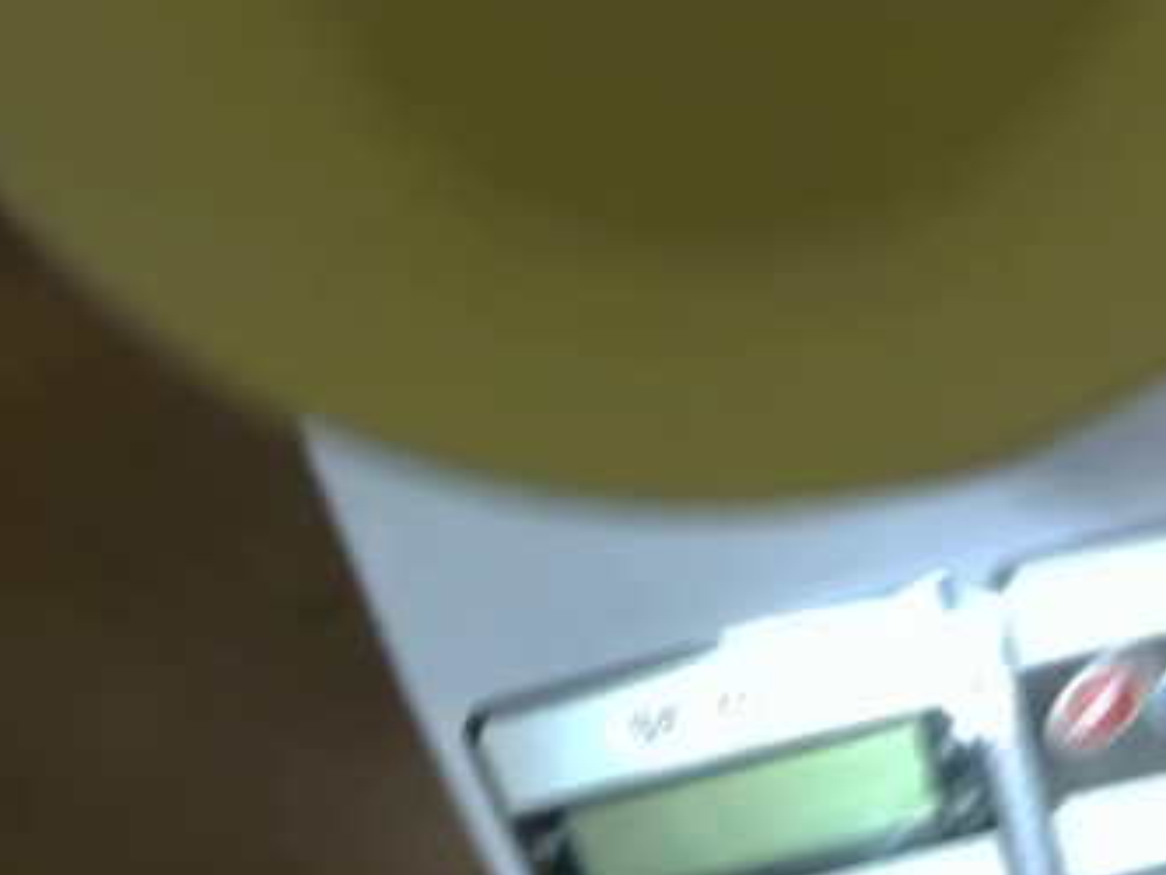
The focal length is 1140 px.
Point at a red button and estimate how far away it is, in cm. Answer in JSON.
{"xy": [1104, 698], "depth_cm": 15.5}
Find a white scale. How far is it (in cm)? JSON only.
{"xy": [845, 736], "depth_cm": 15.7}
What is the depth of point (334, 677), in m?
0.178
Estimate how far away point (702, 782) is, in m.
0.160
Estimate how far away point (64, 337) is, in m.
0.162
